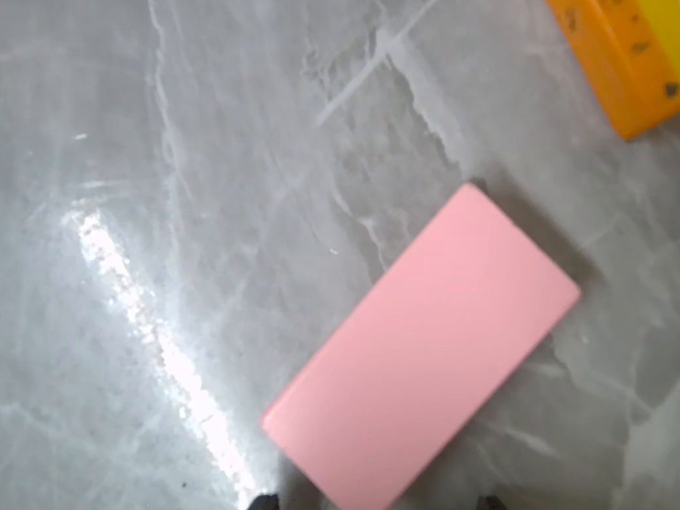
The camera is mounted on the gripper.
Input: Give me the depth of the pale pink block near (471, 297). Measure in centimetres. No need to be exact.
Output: 8 cm
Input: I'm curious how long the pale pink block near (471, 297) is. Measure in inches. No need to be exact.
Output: 2 in
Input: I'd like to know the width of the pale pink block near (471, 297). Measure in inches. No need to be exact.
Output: 1 in
